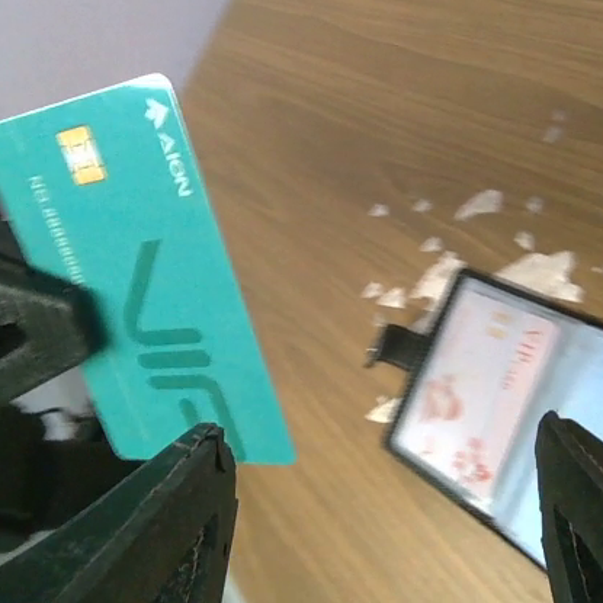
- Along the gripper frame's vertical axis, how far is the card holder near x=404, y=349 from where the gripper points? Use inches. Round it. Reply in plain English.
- It's 4 inches down.
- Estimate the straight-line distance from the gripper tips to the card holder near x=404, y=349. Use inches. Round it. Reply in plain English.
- Approximately 9 inches.
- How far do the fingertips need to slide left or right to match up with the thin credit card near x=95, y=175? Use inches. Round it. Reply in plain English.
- Best guess: 2 inches to the left.
